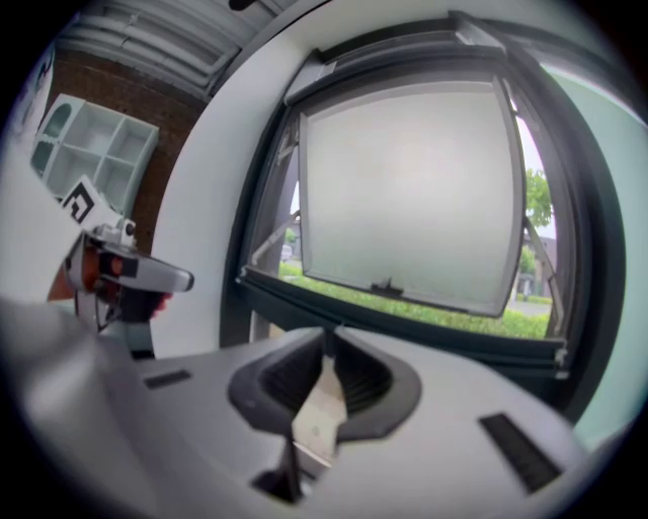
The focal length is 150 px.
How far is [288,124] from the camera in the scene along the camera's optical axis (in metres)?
0.519

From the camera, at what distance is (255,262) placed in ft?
1.761

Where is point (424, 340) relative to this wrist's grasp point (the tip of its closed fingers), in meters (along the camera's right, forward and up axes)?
(0.154, 0.084, -0.076)

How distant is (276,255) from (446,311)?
70.9cm

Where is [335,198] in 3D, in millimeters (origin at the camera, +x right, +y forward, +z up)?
(33, 605, 235)

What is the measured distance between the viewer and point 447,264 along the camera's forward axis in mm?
415

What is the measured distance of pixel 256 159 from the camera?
0.495 meters

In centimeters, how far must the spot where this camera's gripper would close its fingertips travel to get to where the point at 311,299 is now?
21.2

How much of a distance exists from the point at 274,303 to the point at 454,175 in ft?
2.088

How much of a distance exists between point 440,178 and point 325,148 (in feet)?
1.538

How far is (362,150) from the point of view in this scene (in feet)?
1.623

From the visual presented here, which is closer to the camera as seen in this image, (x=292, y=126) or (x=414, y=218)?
(x=414, y=218)

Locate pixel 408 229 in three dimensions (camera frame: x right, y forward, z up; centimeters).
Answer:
(27.0, 46.9, 8.5)

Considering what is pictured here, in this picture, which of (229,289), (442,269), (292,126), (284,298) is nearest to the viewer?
(284,298)

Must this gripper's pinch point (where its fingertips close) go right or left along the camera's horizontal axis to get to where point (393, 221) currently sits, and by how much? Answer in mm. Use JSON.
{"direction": "right", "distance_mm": 234}

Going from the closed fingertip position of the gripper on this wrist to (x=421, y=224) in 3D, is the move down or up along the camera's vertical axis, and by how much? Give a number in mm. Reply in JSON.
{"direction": "up", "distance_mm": 152}

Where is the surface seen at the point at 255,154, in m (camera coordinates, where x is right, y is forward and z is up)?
(-0.284, 0.504, 0.396)

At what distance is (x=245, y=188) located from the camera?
19.52 inches

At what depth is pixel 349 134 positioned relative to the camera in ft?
1.657

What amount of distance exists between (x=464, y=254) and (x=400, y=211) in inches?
9.85

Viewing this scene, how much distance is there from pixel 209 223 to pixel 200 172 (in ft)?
0.557

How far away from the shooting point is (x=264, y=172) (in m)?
0.493

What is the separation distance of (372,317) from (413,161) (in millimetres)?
489

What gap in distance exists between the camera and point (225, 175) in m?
0.443

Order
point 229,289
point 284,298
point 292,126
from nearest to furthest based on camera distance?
point 284,298, point 229,289, point 292,126

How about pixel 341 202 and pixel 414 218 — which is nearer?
pixel 414 218

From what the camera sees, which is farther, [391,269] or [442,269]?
[391,269]
